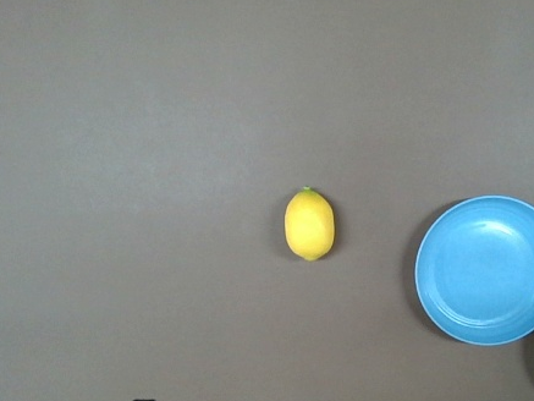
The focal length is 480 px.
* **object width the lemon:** 0.06 meters
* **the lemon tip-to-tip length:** 0.09 meters
